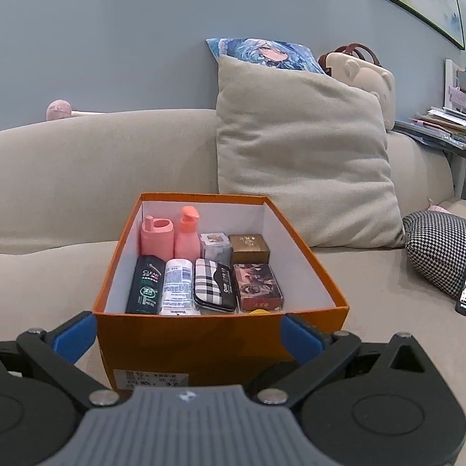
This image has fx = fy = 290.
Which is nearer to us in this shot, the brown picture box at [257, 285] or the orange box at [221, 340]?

The orange box.

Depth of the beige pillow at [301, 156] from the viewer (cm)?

46.6 cm.

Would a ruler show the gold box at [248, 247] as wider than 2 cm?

Yes.

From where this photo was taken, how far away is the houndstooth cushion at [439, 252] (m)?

0.345 m.

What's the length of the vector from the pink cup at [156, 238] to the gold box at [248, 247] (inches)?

5.3 in.

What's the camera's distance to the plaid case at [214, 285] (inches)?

14.2 in.

